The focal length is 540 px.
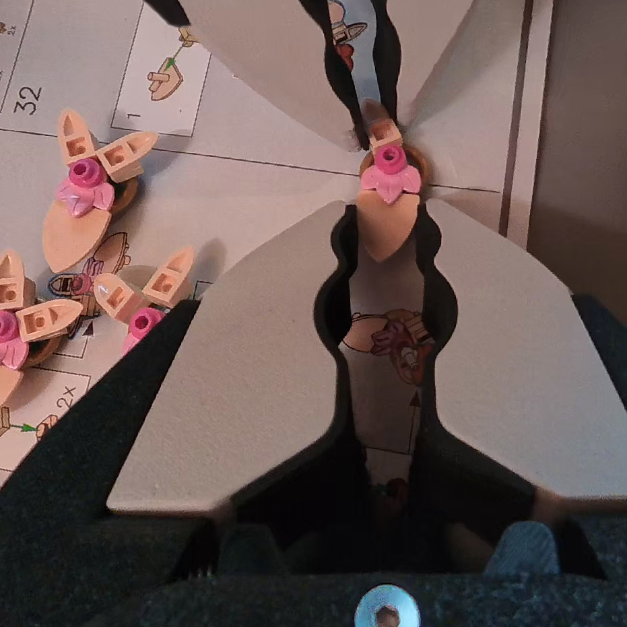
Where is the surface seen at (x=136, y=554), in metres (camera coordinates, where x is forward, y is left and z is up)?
(0.066, 0.018, -0.025)

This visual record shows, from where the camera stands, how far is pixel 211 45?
104 millimetres

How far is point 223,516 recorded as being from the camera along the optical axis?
0.069 metres

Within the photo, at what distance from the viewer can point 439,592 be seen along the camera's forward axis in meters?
0.054

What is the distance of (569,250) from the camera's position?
0.445 feet

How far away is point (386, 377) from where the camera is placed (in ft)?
0.465

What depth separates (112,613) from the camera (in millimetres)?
58

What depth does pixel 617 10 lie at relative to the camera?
13.7 cm

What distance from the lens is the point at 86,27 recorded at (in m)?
0.166

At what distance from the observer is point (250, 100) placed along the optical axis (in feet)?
0.507
